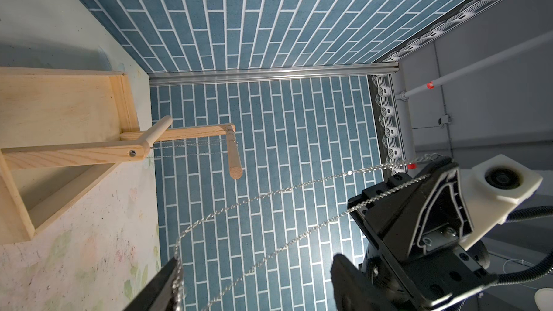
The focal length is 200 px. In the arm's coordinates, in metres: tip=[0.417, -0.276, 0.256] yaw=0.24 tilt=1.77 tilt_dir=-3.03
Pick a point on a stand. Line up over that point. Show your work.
Stand: pixel (67, 104)
Spot straight below the gripper: left of the image
Error right in the image ≈ -0.282 m (as if seen from straight overhead; perspective puts the point's pixel right of the landing spot)
Error up in the image ≈ 0.031 m
Image right, in the arm's axes = (cos(yaw), sin(yaw)) = (cos(0.24), sin(0.24)) = (0.971, 0.238)
Image up, in the arm's axes = (-sin(yaw), cos(yaw)) = (-0.238, 0.971)
Move = error right × image right + error up × image up = -0.282 × (0.971, 0.238) + 0.031 × (-0.238, 0.971) = (-0.281, -0.037) m
New position = tip + move = (0.417, -0.276) + (-0.281, -0.037) = (0.136, -0.313) m
Distance to move = √((-0.281)² + (-0.037)²) = 0.283 m
Lined up before moving (within 0.02 m)? 0.283 ≥ 0.02, so no
